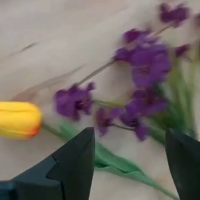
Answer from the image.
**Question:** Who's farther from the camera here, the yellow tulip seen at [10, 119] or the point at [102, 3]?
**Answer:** the point at [102, 3]

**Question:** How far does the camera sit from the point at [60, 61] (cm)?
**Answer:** 22.2 cm

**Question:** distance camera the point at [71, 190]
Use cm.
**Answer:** 6.6 cm

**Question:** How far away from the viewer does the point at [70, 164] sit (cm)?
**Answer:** 6.8 cm

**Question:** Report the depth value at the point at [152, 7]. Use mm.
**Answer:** 264 mm

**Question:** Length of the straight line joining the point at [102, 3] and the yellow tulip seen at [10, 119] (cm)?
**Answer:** 16.0 cm

